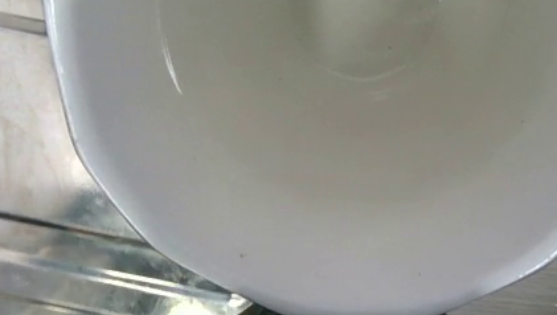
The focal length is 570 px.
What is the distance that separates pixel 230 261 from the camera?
0.307ft

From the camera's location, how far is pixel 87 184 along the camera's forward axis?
25.6 centimetres

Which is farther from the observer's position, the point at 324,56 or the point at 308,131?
the point at 324,56

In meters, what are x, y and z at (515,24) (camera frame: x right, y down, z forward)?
(0.045, -0.026, 0.106)

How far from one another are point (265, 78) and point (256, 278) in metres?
0.058

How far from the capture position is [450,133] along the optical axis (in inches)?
4.42

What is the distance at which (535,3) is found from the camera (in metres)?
0.100

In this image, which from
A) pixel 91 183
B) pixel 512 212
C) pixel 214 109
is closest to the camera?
pixel 512 212

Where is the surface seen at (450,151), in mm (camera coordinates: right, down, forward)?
(33, -1, 108)

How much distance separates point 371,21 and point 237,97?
0.065m

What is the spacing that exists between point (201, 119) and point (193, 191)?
1.7cm

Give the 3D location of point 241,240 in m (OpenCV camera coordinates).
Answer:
(-0.006, 0.014, 0.097)

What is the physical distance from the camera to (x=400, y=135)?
122mm

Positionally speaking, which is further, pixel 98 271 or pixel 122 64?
pixel 98 271

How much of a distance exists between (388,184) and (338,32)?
77mm

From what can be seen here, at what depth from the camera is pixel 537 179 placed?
0.089 m

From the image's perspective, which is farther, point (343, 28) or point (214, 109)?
point (343, 28)

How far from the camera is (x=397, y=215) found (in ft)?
0.330

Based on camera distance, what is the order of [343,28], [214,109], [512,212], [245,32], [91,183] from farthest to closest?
[91,183]
[343,28]
[245,32]
[214,109]
[512,212]

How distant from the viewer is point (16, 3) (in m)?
0.232

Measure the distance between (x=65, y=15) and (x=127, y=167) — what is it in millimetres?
23

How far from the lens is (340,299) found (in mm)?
91

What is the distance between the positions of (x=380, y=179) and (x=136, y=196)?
0.147 ft
